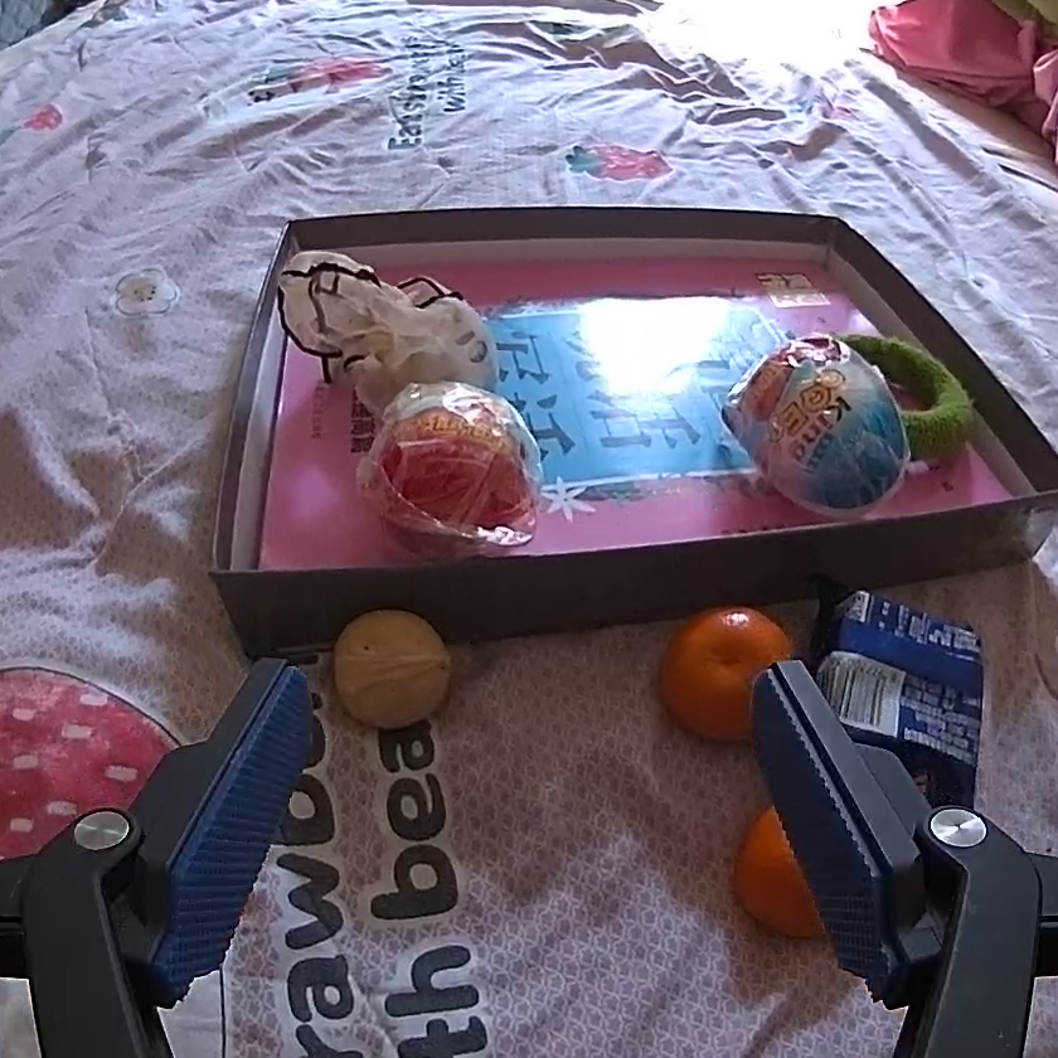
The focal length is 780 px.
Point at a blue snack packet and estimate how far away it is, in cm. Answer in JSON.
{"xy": [908, 687], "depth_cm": 20.0}
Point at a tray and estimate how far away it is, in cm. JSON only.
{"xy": [625, 581], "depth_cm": 22.3}
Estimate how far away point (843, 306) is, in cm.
38.2
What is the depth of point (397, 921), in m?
0.173
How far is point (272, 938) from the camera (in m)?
0.158
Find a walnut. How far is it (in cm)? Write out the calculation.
Location: (393, 666)
Endpoints: (326, 670), (454, 670)
Apparent span = 454 - 326 = 128 px
Physical span ≈ 3.5 cm
Distance = focal length * physical span / apparent span = 780 * 3.5 / 128 = 21.3 cm
